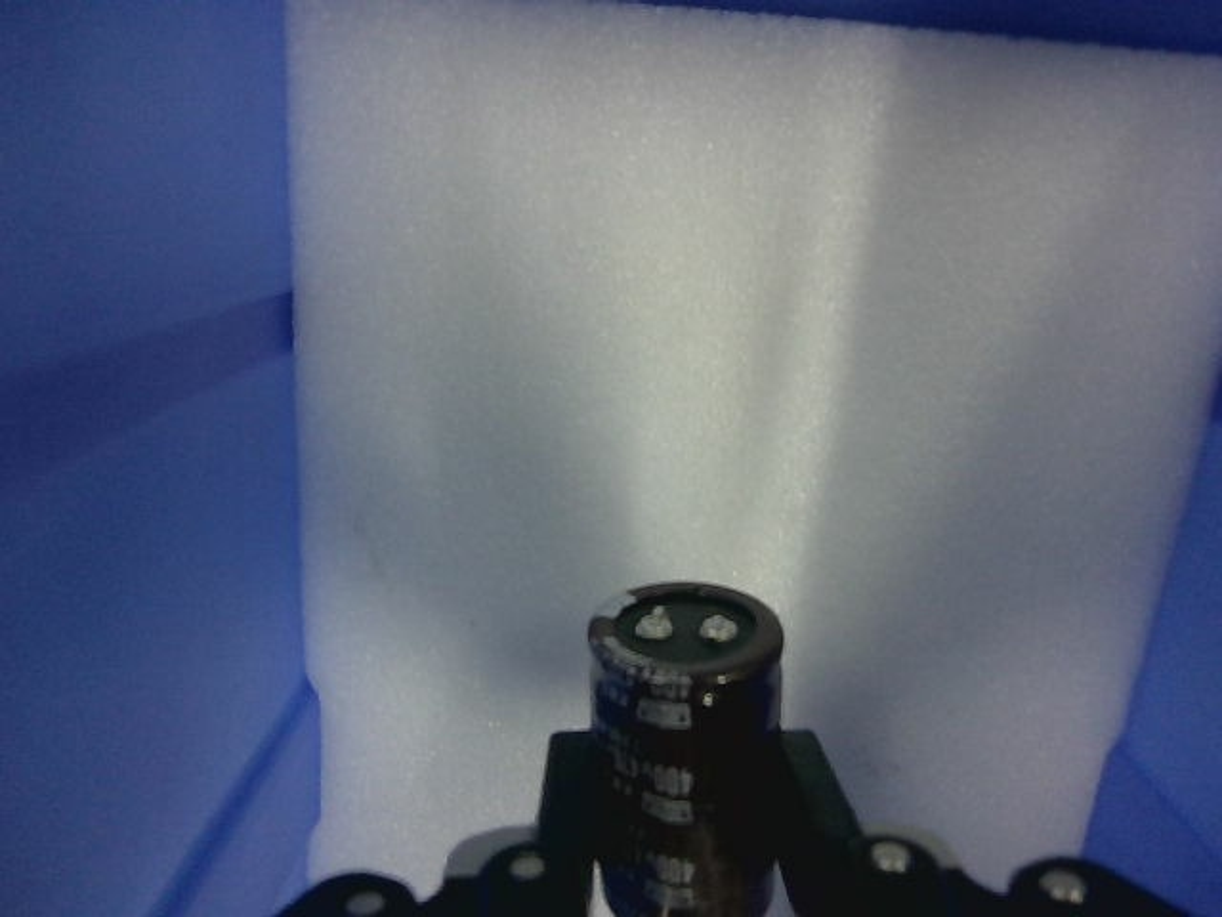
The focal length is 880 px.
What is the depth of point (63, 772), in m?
0.11
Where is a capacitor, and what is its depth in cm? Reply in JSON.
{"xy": [684, 682], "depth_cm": 12.4}
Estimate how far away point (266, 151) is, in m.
0.15
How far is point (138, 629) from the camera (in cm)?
12.4
